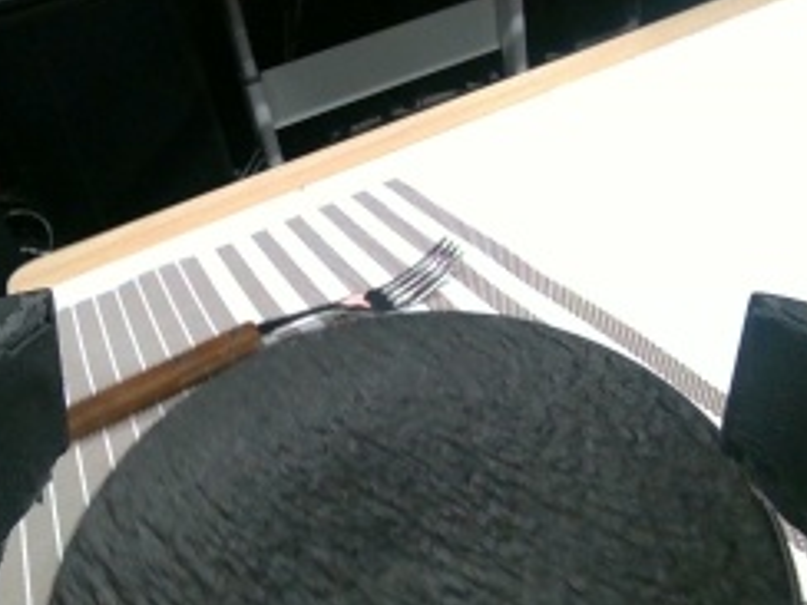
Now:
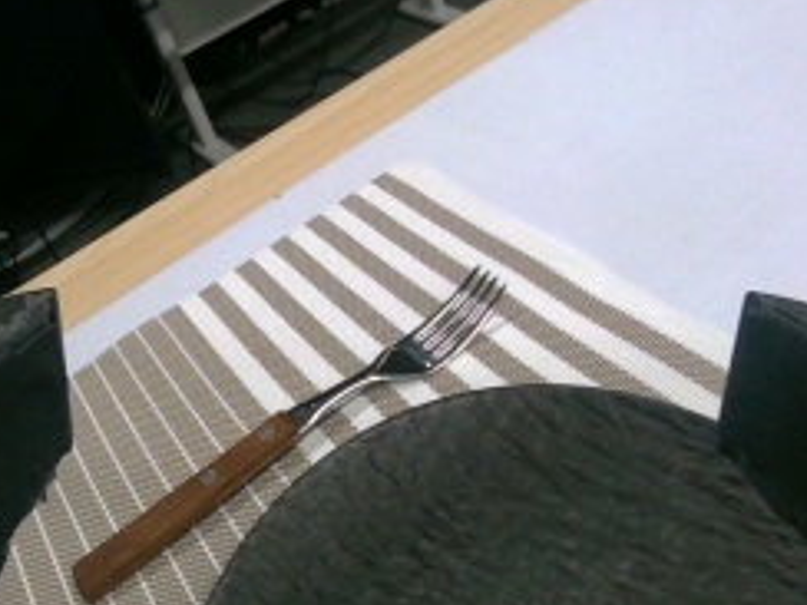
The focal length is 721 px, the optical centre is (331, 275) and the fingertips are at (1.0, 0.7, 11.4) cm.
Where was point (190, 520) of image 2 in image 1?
[156, 394]
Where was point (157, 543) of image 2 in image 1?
[124, 406]
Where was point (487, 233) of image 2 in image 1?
[461, 220]
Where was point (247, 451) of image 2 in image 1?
[214, 347]
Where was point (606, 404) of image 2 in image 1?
[515, 331]
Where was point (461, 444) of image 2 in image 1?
[382, 349]
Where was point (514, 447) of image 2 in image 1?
[428, 356]
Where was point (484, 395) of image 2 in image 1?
[412, 315]
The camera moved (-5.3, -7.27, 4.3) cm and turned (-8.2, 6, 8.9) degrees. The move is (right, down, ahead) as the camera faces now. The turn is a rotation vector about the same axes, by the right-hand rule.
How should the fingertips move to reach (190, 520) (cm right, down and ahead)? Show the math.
Match in image 1: (156, 394)
Lens distortion: small
Without the rotation = (156, 394) rotated by (8.2, -6, -8.9) degrees = (90, 324)
Disparity in y = 324 − 520 = -196 px
Pixels from centre = 324 − 275 = 49 px
Depth = (focal length × move down − pixels from centre × move ahead) / disparity = (721 × (-7.27) − 49 × 4.3) / (-196) = (-5241.67 − 210.7) / (-196) = -5452.37 / (-196) = 27.8 cm
Right of the camera = (x − centre x) × depth / focal length = (190 − 331) × 27.8 / 721 = -5.4 cm
Down from the camera = (y − centre y) × depth / focal length = (520 − 275) × 27.8 / 721 = 9.4 cm
From the fingertips = (right, down, depth) − fingertips = (-5.4, 9.4, 27.8) − (1.0, 0.7, 11.4) = (-6.4, 8.7, 16.4) cm
Would the fingertips close on that exact spot? no
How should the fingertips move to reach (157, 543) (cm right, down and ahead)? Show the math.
Match in image 1: (124, 406)
Lens distortion: small
Without the rotation = (124, 406) rotated by (8.2, -6, -8.9) degrees = (60, 341)
Disparity in y = 341 − 543 = -202 px
Pixels from centre = 341 − 275 = 66 px
Depth = (focal length × move down − pixels from centre × move ahead) / disparity = (721 × (-7.27) − 66 × 4.3) / (-202) = (-5241.67 − 283.8) / (-202) = -5525.47 / (-202) = 27.4 cm
Right of the camera = (x − centre x) × depth / focal length = (157 − 331) × 27.4 / 721 = -6.6 cm
Down from the camera = (y − centre y) × depth / focal length = (543 − 275) × 27.4 / 721 = 10.2 cm
From the fingertips = (right, down, depth) − fingertips = (-6.6, 10.2, 27.4) − (1.0, 0.7, 11.4) = (-7.6, 9.5, 16.0) cm
Would the fingertips close on that exact spot? no
